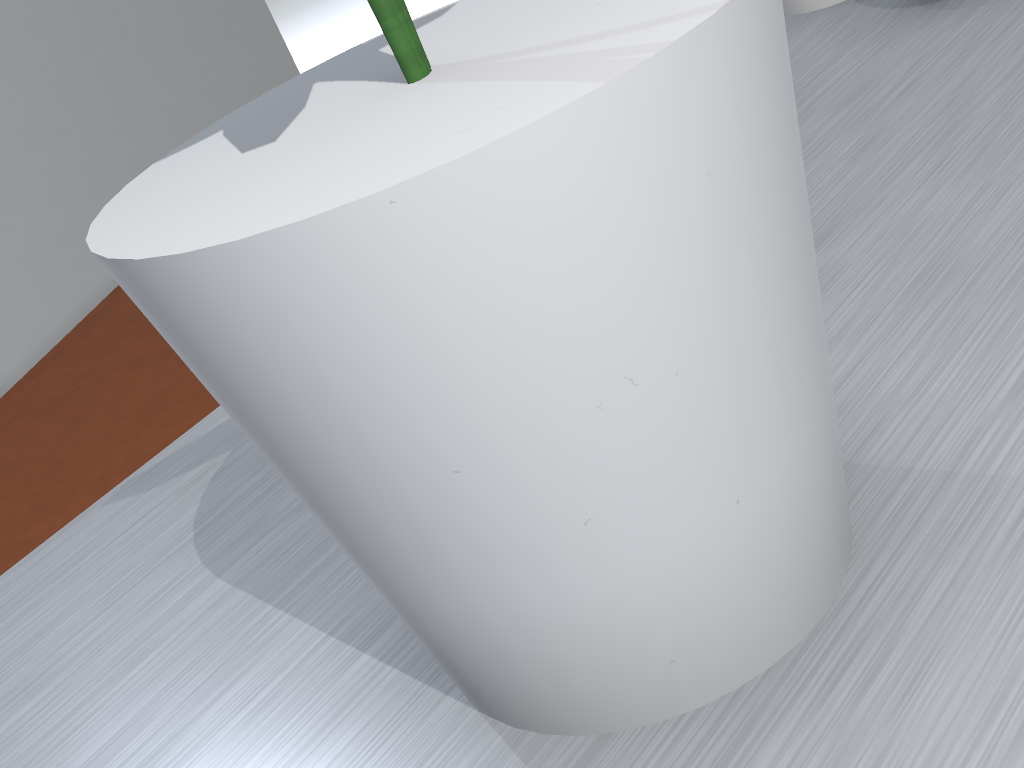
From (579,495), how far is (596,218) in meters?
0.05

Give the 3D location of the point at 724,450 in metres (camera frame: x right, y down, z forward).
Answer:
(0.036, 0.011, 0.220)

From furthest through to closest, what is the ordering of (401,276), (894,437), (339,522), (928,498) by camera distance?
(894,437) > (928,498) > (339,522) > (401,276)

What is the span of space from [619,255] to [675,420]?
0.107 feet

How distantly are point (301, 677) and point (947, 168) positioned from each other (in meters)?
0.26

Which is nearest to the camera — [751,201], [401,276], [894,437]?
[401,276]

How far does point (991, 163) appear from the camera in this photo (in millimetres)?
403

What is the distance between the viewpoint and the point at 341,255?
0.609 feet

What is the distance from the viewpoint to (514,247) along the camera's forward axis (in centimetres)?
18.7

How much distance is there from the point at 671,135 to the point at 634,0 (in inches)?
1.64

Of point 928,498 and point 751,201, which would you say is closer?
point 751,201

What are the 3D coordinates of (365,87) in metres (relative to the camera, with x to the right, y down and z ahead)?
(-0.028, -0.057, 0.250)

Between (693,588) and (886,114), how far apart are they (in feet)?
0.98

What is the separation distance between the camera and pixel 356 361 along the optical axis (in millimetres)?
198

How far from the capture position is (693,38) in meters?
0.19

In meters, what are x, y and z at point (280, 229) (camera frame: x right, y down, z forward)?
(-0.033, -0.022, 0.184)

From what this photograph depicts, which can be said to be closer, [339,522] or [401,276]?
[401,276]

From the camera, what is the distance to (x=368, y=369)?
0.20m

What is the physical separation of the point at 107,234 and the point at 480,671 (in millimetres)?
107

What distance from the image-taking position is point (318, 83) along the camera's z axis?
27.5 centimetres

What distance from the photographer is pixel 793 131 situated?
0.22 m

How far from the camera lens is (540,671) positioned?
0.790 feet

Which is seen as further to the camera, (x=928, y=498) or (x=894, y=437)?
(x=894, y=437)
